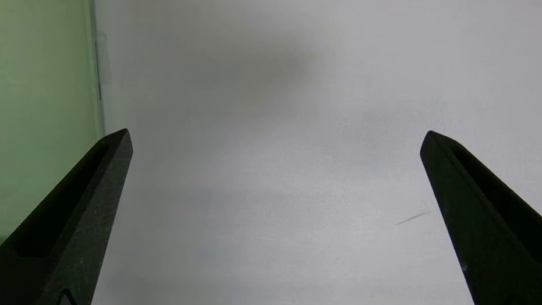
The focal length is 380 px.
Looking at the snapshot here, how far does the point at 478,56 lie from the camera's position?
0.238 m

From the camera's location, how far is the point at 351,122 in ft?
0.795

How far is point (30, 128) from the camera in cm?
23.6

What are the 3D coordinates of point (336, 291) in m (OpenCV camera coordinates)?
(0.045, 0.096, 0.261)

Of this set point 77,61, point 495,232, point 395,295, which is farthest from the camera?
point 395,295

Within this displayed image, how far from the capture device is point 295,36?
233 millimetres

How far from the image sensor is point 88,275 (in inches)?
3.17

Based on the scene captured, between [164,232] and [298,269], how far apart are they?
0.095 meters

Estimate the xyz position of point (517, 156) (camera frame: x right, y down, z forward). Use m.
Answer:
(0.154, 0.003, 0.248)

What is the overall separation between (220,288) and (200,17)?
7.10 inches

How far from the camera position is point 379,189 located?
25.0 cm

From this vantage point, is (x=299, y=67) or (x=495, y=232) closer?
(x=495, y=232)

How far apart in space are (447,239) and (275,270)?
0.378ft

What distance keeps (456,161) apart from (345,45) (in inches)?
5.90

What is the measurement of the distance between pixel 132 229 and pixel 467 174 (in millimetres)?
216

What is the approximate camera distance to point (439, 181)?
0.108m

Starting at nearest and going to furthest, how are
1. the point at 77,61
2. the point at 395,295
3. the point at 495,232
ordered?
1. the point at 495,232
2. the point at 77,61
3. the point at 395,295

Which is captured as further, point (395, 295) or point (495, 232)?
point (395, 295)

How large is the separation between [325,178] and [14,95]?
8.24 inches

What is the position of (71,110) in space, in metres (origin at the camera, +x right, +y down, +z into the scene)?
(-0.129, -0.027, 0.236)

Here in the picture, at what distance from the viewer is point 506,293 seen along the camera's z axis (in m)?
0.077

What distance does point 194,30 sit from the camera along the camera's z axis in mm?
231
